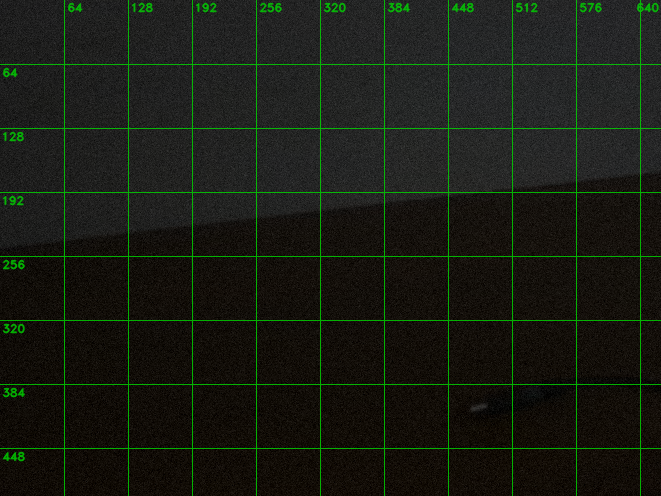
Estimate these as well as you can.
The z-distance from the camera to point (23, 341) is 45 cm.
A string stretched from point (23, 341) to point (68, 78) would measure 23 cm.
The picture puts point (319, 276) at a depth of 53 cm.
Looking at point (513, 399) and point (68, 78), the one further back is point (68, 78).
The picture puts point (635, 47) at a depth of 64 cm.
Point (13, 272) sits 55 cm from the camera.
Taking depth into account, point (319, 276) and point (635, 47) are 38 cm apart.
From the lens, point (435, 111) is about 63 cm away.
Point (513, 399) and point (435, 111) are 33 cm apart.
